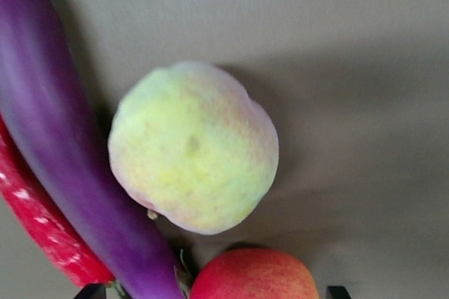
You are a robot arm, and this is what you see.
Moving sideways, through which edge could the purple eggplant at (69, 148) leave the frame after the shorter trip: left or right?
left

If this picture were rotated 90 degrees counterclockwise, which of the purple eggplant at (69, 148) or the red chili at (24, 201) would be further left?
the purple eggplant

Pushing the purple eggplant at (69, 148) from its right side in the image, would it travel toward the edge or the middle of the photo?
the edge

